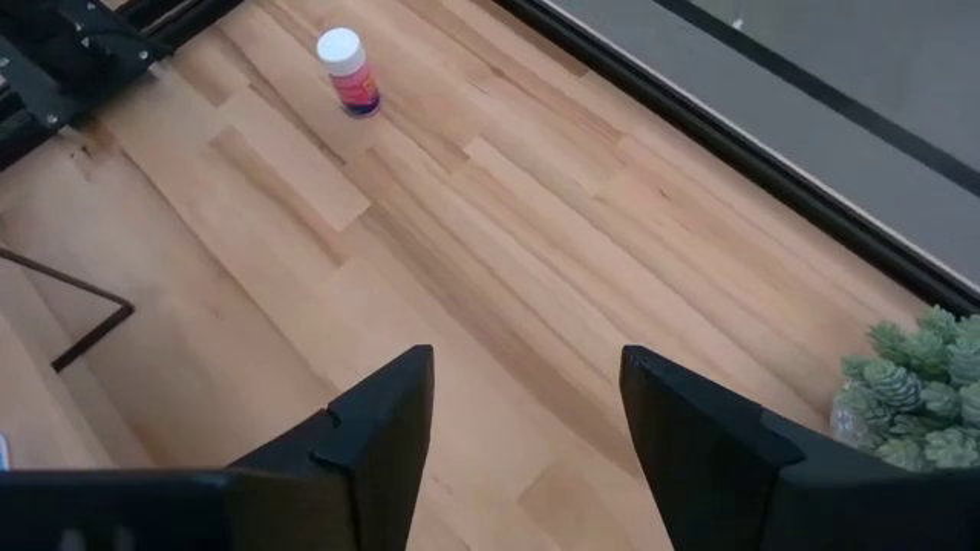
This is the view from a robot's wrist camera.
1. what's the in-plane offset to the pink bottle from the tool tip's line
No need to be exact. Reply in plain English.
You'd go 14 cm left and 9 cm up.
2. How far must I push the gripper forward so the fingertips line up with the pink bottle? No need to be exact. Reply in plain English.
37 cm ahead.
